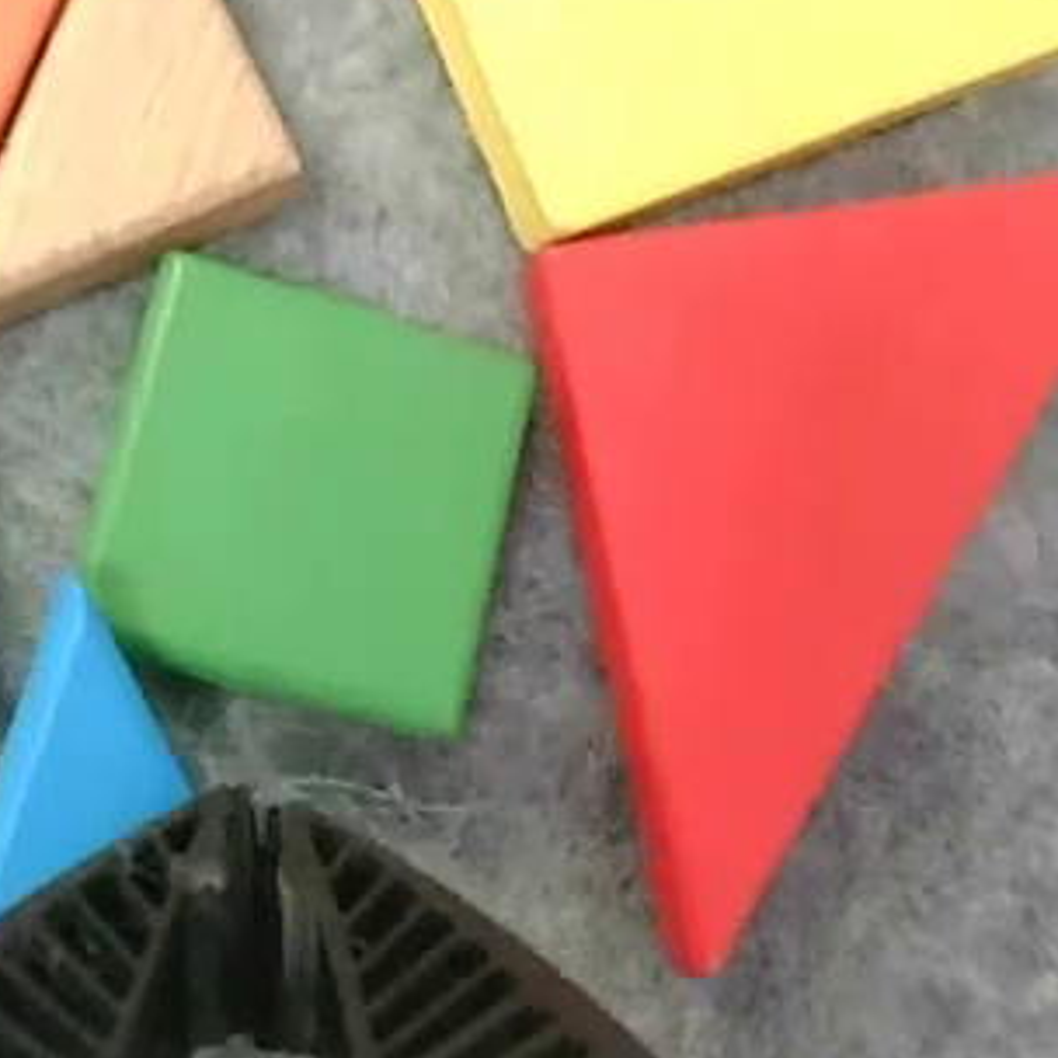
| required jaw opening for the green square | 1.3 inches |
| the green square camera range | 5.3 inches |
